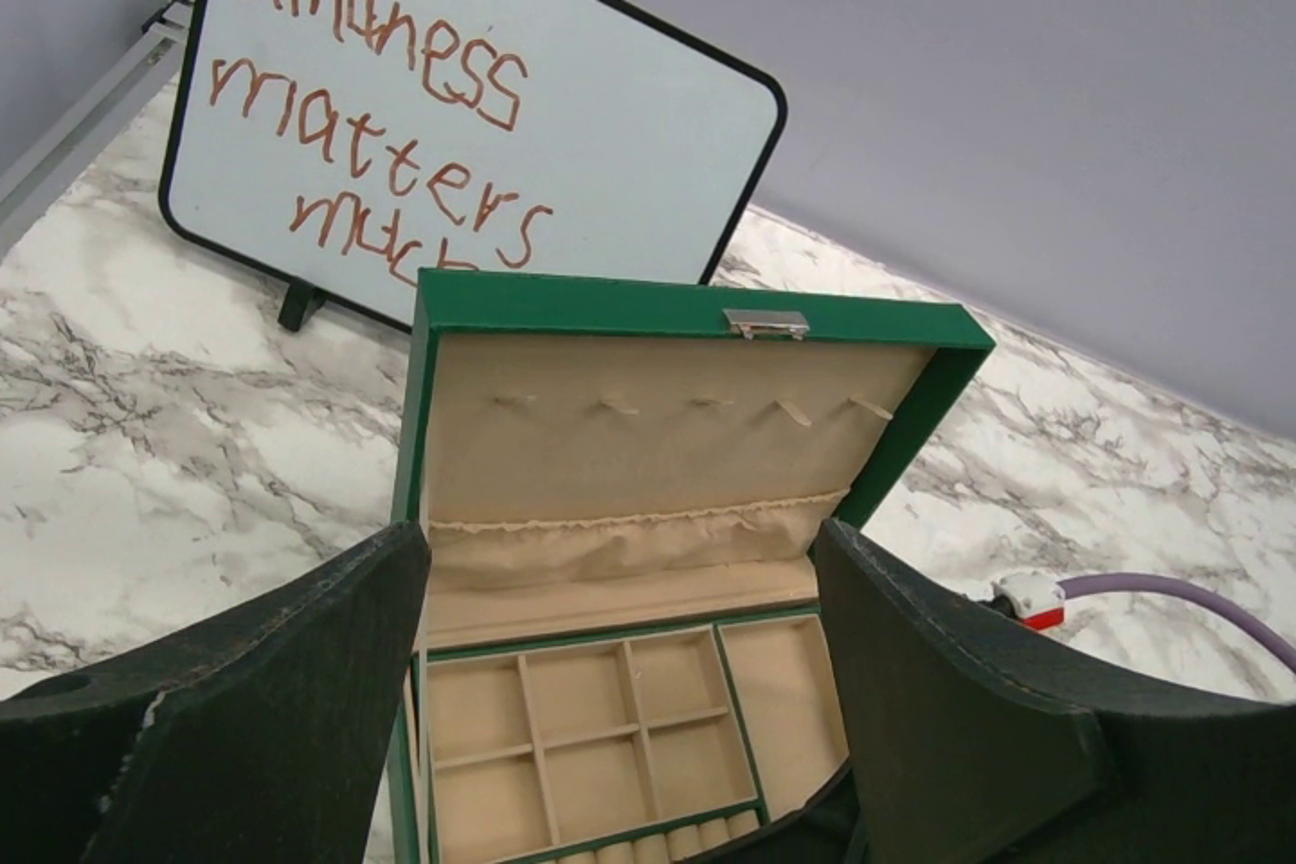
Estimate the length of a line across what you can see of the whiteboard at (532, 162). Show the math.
Actual size ≈ 32.6 cm
Endpoints: (164, 162), (764, 162)
Size in the image = 764 − 164 = 600 px
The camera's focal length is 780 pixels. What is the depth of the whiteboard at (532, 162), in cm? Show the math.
Depth = focal length × actual size / size in the image = 780 × 32.6 / 600 = 42.4 cm
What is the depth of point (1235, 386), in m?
0.78
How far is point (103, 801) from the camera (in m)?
0.06
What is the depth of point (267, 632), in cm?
9.0
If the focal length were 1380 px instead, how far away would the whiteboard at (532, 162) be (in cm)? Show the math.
Depth = focal length × actual size / size in the image = 1380 × 32.6 / 600 = 75.0 cm
